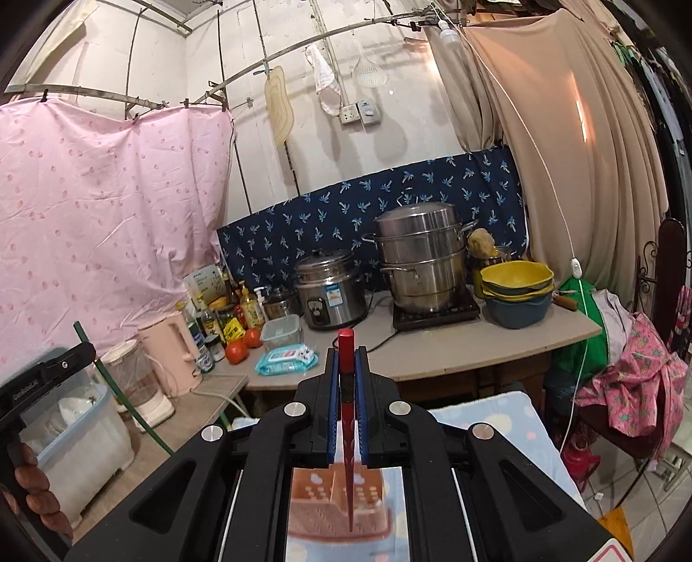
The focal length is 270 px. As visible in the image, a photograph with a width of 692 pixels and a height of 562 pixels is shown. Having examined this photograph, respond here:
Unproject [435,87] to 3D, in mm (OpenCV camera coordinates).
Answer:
(415, -964, 956)

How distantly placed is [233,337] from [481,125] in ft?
4.556

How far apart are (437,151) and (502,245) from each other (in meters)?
0.519

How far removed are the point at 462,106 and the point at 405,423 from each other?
50.08 inches

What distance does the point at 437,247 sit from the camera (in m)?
0.741

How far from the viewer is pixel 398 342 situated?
0.784 m

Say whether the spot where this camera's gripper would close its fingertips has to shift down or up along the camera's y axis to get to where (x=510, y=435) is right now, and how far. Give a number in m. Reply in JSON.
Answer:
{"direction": "down", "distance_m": 0.230}

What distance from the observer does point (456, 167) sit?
962mm

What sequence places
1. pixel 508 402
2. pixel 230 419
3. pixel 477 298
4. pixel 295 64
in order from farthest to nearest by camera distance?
pixel 295 64 → pixel 477 298 → pixel 230 419 → pixel 508 402

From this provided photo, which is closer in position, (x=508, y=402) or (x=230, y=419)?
(x=508, y=402)

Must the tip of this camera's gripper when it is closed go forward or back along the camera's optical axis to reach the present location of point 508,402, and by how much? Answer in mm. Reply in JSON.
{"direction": "forward", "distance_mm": 324}

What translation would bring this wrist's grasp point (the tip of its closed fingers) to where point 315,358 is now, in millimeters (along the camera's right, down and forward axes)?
(-98, 163, 639)

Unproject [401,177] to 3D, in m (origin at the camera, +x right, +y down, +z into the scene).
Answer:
(0.220, -0.467, 1.018)

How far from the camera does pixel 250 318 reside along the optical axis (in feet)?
3.668

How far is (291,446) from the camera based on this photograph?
0.067 m

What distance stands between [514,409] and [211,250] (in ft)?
4.539

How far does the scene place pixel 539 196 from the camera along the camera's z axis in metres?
0.801

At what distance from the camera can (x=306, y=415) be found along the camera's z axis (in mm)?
74

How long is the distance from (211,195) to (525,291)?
4.422 feet

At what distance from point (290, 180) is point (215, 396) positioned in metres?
1.012

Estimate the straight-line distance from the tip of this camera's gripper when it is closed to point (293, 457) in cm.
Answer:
6.8

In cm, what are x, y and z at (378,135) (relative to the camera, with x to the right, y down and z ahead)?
(13.9, -71.1, 108.3)

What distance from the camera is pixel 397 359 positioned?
27.65 inches

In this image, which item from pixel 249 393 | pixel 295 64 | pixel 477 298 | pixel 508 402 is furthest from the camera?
pixel 295 64

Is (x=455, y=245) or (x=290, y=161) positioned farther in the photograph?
(x=290, y=161)

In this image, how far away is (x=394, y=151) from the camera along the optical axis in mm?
1095

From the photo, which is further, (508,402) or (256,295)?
(256,295)
